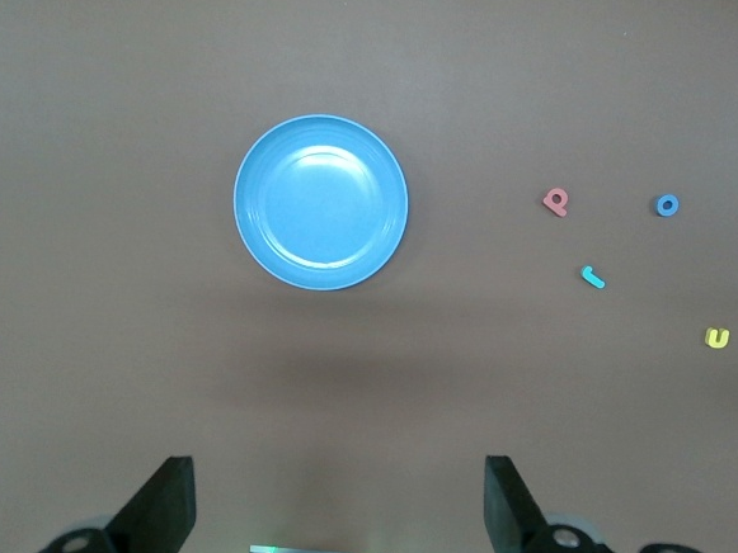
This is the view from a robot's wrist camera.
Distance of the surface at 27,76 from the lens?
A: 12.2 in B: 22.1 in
B
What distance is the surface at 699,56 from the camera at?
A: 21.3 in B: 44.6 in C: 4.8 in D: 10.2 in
A
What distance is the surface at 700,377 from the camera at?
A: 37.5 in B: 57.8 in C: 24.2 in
C
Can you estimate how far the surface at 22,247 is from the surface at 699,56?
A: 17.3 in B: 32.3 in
B
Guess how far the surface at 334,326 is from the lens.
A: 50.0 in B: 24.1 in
B
